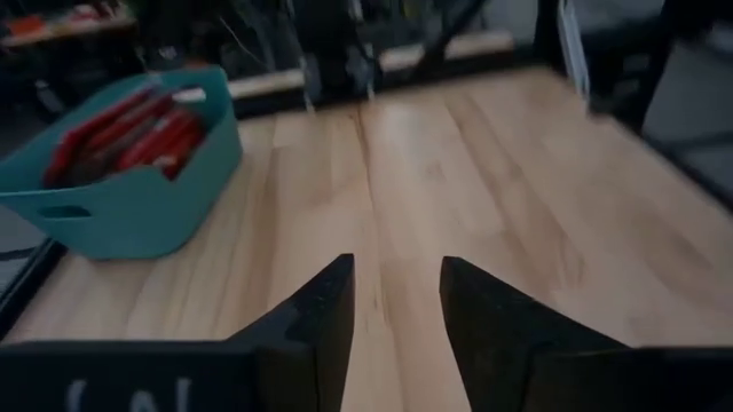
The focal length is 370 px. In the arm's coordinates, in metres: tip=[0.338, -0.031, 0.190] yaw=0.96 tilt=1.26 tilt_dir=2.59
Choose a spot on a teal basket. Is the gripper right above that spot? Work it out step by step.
Teal basket: pixel (126, 212)
Going straight down, the gripper lands: below the image
Offset right in the image ≈ -0.273 m
Offset up in the image ≈ 0.208 m
Image right, in the arm's axes = (cos(yaw), sin(yaw)) = (cos(0.96), sin(0.96)) = (0.574, 0.819)
Image up, in the arm's axes = (-sin(yaw), cos(yaw)) = (-0.819, 0.574)
Move = offset right × image right + offset up × image up = -0.273 × (0.574, 0.819) + 0.208 × (-0.819, 0.574) = (-0.327, -0.104) m
Target = tip + move = (0.338, -0.031) + (-0.327, -0.104) = (0.011, -0.135) m
Length of the move = √((-0.327)² + (-0.104)²) = 0.343 m
Lined up (within 0.02 m)? 0.343 ≥ 0.02, so no
